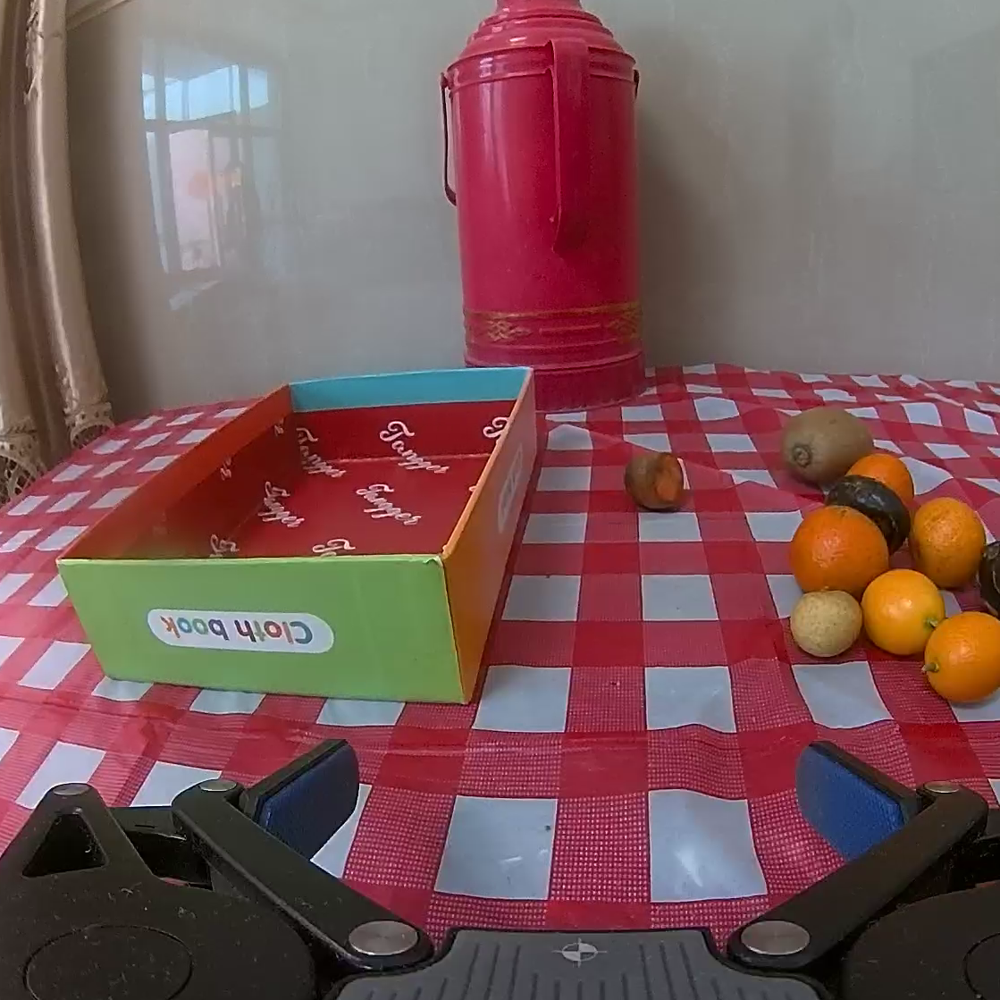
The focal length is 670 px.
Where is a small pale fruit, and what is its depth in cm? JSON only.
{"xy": [824, 621], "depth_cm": 22.6}
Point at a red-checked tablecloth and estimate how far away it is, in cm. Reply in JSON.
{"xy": [580, 592], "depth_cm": 28.2}
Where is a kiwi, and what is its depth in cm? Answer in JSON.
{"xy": [827, 444], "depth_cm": 34.4}
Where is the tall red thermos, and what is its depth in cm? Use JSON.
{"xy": [548, 190], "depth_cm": 40.5}
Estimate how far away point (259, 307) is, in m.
0.602
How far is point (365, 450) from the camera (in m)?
0.418
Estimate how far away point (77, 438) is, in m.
0.587
